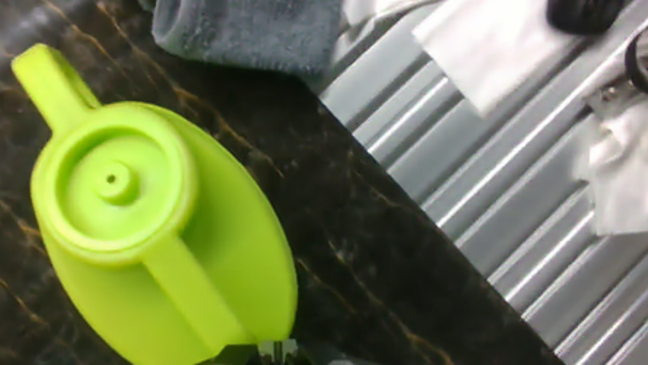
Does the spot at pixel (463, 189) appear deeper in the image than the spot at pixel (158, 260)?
Yes.

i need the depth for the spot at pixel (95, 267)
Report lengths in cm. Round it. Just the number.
33

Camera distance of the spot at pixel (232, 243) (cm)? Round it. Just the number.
35

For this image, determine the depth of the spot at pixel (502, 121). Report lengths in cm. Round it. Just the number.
53

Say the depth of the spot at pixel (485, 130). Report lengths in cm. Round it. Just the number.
53

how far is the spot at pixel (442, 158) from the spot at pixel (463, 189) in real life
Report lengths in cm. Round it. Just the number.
3

